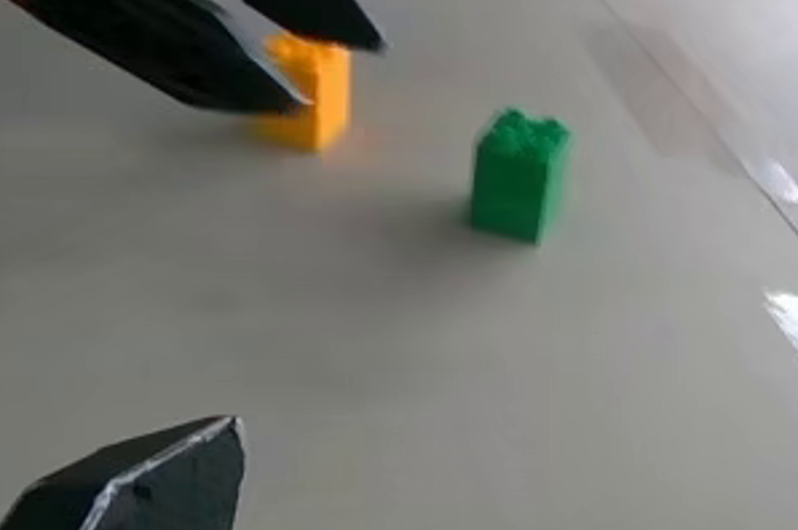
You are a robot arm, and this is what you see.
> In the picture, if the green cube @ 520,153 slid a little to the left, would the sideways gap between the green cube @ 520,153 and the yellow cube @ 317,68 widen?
No.
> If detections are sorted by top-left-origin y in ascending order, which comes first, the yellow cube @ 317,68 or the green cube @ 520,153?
The yellow cube.
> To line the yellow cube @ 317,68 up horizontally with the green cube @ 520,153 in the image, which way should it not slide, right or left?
Left.
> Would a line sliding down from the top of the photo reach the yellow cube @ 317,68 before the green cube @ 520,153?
Yes.
